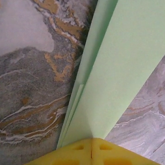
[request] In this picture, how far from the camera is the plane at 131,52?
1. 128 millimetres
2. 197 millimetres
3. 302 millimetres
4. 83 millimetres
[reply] 4.
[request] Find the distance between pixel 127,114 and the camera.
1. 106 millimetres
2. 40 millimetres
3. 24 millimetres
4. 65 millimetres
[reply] 1.
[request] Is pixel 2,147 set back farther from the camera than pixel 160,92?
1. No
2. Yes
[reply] 1.
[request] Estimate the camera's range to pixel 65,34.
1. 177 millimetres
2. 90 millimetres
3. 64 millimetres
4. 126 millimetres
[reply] 3.
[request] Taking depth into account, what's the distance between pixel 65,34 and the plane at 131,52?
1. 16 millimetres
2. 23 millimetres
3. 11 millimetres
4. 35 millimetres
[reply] 4.
